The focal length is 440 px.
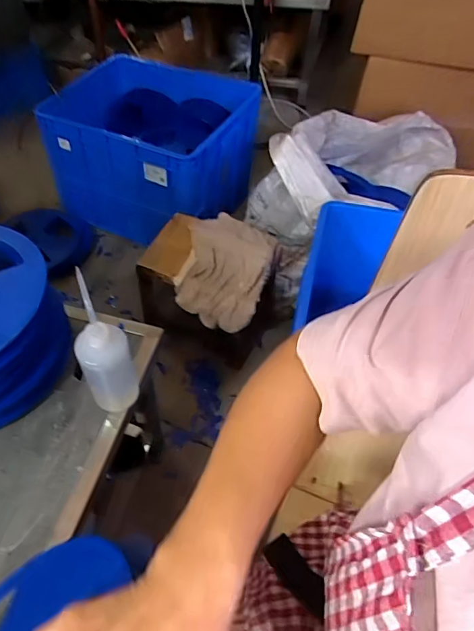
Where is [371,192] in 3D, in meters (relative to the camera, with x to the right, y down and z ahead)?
(0.457, -0.430, 1.680)

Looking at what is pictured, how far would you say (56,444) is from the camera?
609 mm

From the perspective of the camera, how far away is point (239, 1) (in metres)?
2.12

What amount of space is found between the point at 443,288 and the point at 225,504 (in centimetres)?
18.4

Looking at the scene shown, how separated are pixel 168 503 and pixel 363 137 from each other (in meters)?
1.34

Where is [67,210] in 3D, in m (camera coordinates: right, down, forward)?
(-0.645, -0.393, 1.600)

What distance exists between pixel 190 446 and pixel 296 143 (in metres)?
0.89

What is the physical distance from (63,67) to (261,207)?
5.456 feet

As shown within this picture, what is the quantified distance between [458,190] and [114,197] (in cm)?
124.2

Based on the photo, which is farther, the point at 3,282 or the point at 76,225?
the point at 76,225

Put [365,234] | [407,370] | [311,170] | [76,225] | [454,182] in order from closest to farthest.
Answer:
[407,370] → [454,182] → [365,234] → [311,170] → [76,225]

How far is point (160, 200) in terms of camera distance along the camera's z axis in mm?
1407

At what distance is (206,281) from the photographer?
1.07 meters

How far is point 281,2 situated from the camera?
6.564 ft

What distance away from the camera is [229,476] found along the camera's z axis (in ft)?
1.00

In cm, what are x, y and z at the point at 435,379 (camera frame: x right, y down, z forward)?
(10.2, 3.5, 25.1)

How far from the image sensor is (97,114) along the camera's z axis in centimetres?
154.1

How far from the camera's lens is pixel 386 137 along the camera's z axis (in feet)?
5.60

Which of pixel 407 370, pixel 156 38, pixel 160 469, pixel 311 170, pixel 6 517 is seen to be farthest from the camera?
pixel 156 38

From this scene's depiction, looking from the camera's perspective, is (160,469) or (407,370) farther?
(160,469)

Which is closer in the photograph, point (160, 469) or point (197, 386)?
point (160, 469)

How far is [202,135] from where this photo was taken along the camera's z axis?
5.233 feet

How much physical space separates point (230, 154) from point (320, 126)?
0.29 meters
